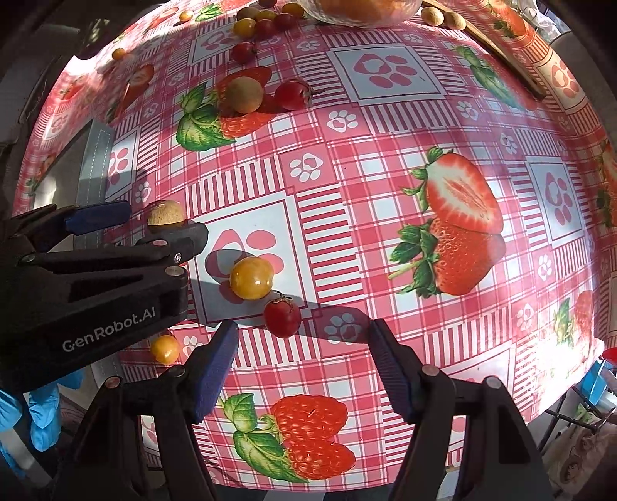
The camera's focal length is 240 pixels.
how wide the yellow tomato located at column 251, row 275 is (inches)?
0.9 in
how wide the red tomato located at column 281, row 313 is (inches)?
0.8 in
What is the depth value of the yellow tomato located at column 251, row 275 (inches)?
4.7 in
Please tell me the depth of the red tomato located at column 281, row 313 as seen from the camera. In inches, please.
4.6 in
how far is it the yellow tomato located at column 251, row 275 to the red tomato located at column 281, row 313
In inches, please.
1.0 in
